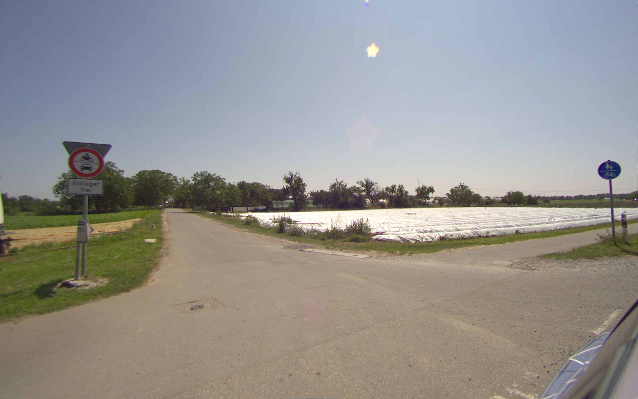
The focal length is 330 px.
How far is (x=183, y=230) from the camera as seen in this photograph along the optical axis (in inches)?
802

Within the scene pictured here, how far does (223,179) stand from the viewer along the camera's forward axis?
6954 centimetres

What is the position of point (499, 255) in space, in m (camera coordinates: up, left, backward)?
(-1.70, -5.46, -9.77)

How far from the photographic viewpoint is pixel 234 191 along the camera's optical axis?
225ft

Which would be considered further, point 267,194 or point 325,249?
point 267,194

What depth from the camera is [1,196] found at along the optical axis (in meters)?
13.2

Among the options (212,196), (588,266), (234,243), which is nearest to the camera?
(588,266)

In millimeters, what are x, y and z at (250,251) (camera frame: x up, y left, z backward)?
(-1807, 2164, -11144)

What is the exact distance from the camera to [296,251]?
37.7 feet

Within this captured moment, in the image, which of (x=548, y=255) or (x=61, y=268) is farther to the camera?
(x=548, y=255)

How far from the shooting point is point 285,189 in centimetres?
7960

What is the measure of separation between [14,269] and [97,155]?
5940mm

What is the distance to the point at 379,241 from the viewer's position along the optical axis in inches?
557

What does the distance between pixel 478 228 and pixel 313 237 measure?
43.0 feet

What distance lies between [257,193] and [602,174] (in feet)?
216

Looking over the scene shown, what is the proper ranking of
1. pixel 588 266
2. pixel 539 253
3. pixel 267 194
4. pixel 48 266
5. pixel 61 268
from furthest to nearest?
1. pixel 267 194
2. pixel 539 253
3. pixel 48 266
4. pixel 61 268
5. pixel 588 266

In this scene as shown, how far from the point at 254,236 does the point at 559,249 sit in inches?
486

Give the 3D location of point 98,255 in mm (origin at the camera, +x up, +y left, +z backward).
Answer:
(-1823, 6844, -10426)

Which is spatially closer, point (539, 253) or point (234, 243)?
point (539, 253)

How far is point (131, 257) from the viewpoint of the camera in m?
9.68

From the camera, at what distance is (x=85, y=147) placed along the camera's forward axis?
663 cm

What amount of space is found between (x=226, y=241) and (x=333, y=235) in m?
4.92

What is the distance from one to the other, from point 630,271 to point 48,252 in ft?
58.4
